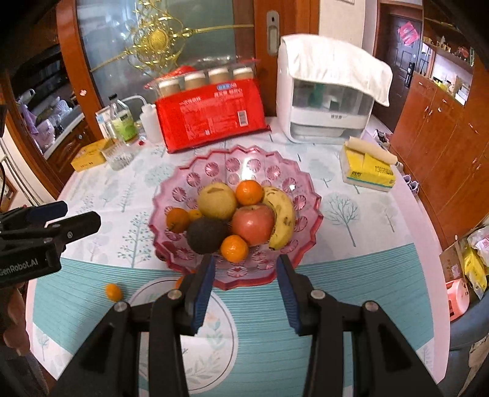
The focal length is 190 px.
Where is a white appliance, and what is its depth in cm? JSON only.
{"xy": [330, 83], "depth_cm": 30.1}
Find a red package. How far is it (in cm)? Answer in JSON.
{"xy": [213, 112], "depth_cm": 42.6}
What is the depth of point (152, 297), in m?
0.263
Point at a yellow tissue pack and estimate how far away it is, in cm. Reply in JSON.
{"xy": [362, 170], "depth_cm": 34.9}
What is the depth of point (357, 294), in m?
0.250
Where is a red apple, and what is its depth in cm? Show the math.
Position in the image: (253, 222)
Opposite edges: (231, 229), (274, 221)
Size in pixels = sqrt((274 - 231)^2 + (229 - 221)^2) = 44 px
Physical size: about 6.7 cm
Distance = focal length * physical size / size in pixels = 190 * 6.7 / 44 = 28.9 cm
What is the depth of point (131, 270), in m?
0.291
